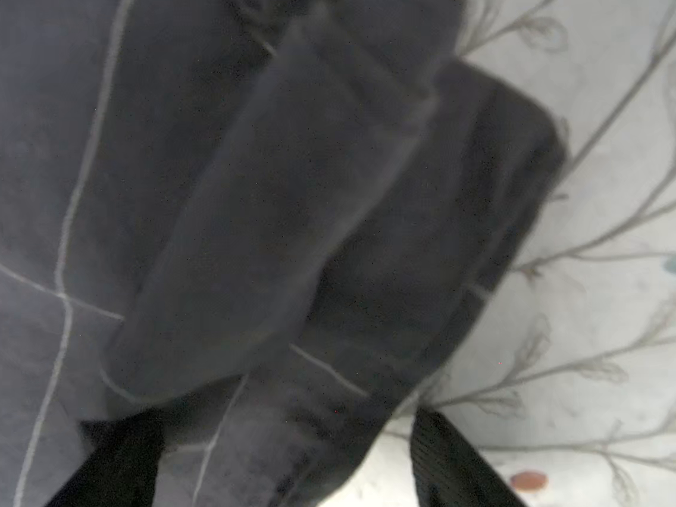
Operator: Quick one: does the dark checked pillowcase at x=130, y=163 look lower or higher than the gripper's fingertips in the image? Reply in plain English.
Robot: In the image, the dark checked pillowcase at x=130, y=163 appears higher than the gripper's fingertips.
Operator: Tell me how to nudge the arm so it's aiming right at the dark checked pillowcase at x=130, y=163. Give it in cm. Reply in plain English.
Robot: The gripper is lined up with the dark checked pillowcase at x=130, y=163 once it moves 3.4 cm to the left and 5.7 cm up.
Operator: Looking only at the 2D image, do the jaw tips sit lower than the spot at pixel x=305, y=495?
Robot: No.
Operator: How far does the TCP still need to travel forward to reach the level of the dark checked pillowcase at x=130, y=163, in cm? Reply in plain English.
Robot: Looking down the gripper's axis, the fingertips are behind the dark checked pillowcase at x=130, y=163 by 1.6 cm.
